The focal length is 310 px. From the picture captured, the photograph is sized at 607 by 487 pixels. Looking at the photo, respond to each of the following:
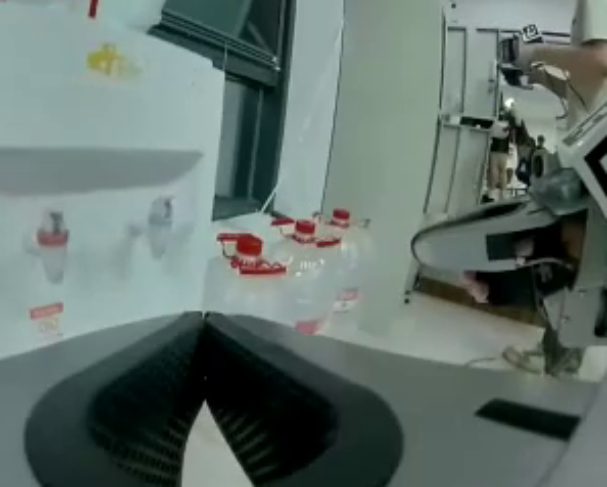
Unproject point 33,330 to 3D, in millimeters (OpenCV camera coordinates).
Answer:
(-244, 102, 228)

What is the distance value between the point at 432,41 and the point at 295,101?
0.64 m

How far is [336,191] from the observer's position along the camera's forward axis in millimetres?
1384

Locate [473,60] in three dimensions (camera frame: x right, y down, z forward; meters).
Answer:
(0.830, -0.761, 1.260)

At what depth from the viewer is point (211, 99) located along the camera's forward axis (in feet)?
0.98

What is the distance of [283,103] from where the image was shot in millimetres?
1368

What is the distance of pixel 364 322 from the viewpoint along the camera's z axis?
4.775 ft

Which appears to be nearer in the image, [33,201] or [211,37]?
[33,201]

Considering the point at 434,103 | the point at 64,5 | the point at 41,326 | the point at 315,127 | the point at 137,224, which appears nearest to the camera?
the point at 64,5

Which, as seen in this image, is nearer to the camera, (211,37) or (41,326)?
(41,326)

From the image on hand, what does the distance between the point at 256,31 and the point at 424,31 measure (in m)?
0.78

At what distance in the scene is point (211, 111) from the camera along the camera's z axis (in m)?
0.31

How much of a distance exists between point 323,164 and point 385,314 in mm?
692

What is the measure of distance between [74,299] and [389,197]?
1.21 m

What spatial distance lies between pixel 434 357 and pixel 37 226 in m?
1.48

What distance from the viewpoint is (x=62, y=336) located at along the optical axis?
0.851ft

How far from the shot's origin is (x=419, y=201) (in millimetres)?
1251

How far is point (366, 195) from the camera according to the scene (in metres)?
1.33

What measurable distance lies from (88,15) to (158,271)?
0.30 meters

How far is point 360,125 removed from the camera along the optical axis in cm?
126.8

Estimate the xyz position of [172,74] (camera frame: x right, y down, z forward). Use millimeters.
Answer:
(-117, -156, 240)

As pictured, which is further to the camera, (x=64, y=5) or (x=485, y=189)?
(x=485, y=189)

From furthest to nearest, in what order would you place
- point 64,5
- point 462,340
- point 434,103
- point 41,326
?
point 462,340 → point 434,103 → point 41,326 → point 64,5
